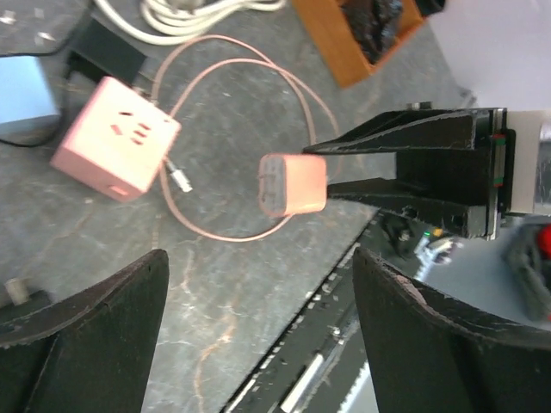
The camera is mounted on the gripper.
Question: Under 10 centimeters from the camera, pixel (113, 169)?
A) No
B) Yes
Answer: A)

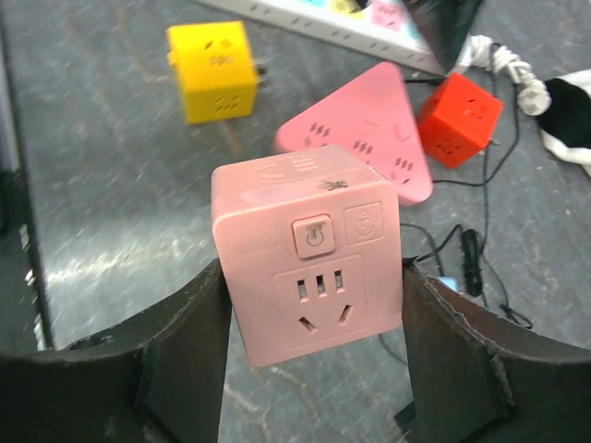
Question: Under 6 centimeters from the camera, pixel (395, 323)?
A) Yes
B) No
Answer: B)

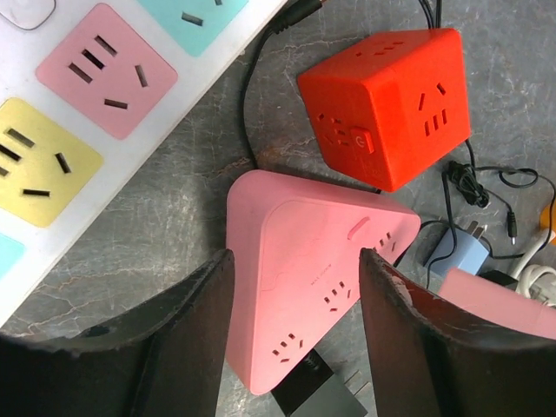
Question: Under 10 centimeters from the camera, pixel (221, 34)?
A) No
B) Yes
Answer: A)

